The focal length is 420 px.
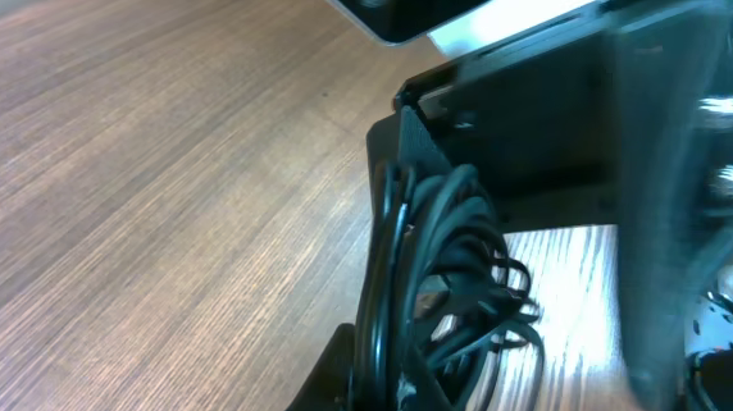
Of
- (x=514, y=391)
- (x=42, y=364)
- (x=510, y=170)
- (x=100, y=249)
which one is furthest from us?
(x=514, y=391)

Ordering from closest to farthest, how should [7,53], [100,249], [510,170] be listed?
[510,170] < [100,249] < [7,53]

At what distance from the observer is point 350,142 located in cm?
43.9

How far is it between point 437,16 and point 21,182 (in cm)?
35.6

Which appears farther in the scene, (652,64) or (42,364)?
(42,364)

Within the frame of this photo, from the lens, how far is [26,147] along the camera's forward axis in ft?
1.119

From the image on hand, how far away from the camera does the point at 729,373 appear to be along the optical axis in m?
0.345

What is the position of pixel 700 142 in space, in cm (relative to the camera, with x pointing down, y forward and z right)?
(-1.4, 8.8, 7.3)

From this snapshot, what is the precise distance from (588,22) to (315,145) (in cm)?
34.3

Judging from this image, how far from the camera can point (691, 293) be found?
91mm

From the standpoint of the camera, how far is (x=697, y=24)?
0.080 m

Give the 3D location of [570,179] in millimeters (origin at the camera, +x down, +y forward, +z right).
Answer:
(-8, 132, 66)

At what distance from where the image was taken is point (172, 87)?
0.412 metres

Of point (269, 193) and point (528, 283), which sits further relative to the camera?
point (528, 283)

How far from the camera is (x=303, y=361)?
0.316 m

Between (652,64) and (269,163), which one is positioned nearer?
(652,64)

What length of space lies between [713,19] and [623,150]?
31mm

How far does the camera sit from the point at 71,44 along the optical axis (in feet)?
1.330

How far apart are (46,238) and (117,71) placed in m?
0.181

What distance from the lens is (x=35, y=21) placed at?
1.336 ft

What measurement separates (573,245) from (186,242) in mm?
393

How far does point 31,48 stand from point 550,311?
0.554 metres

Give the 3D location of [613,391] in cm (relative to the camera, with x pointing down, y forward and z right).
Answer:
(17.1, 37.5, 22.6)
